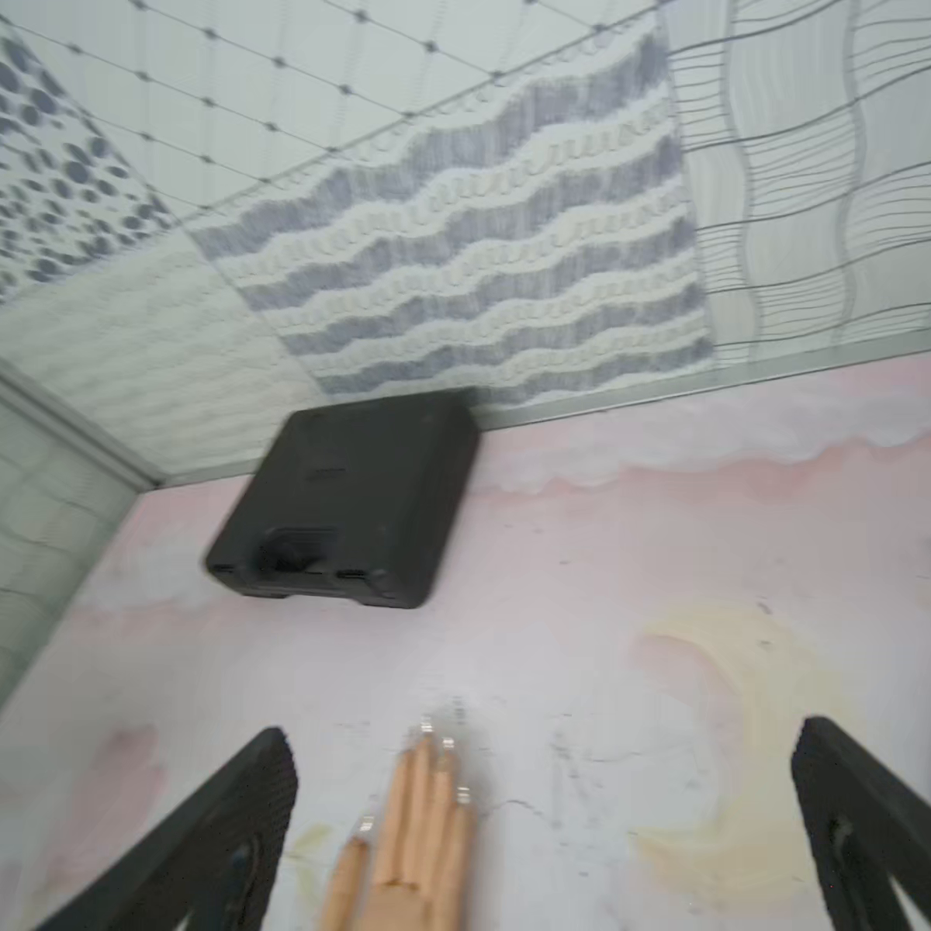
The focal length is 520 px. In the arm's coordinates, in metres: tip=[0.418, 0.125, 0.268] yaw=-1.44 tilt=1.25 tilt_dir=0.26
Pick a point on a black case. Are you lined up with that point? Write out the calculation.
Black case: at (344, 512)
Spot straight below the gripper: (713, 906)
Gap right in the picture ≈ -0.249 m
Gap up in the picture ≈ 0.247 m
Picture right, in the arm's axes = (cos(yaw), sin(yaw)) = (cos(-1.44), sin(-1.44)) = (0.130, -0.991)
Picture up, in the arm's axes = (-sin(yaw), cos(yaw)) = (0.991, 0.130)
Move = gap right * picture right + gap up * picture up = -0.249 * (0.130, -0.991) + 0.247 * (0.991, 0.130) = (0.212, 0.279) m
Goal = tip + move = (0.418, 0.125) + (0.212, 0.279) = (0.630, 0.404) m
Length of the move = sqrt(0.212^2 + 0.279^2) = 0.350 m
Lined up (within 0.02 m)? 0.350 >= 0.02, so no
